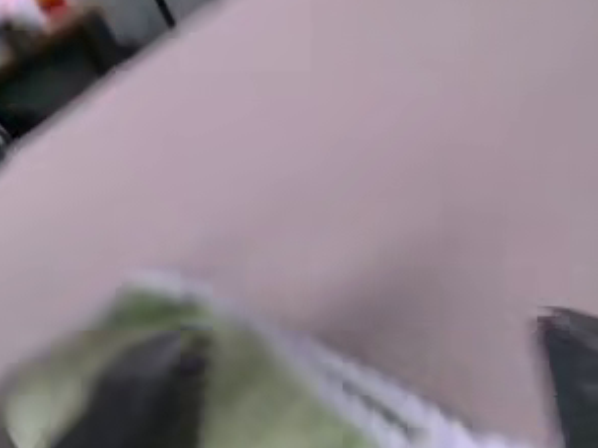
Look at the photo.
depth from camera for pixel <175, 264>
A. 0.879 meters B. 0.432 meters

B

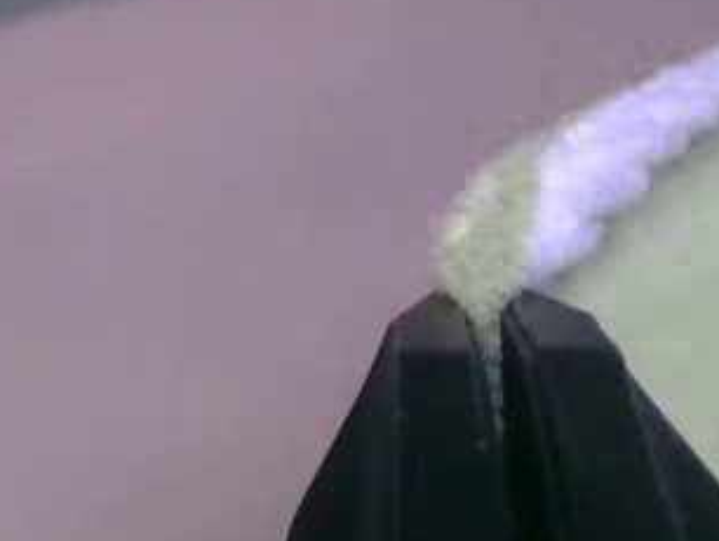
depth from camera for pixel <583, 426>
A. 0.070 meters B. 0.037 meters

A

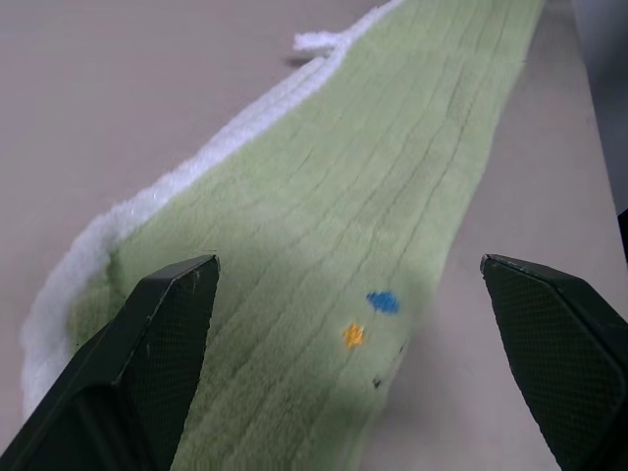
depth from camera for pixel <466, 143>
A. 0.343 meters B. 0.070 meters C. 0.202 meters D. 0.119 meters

C

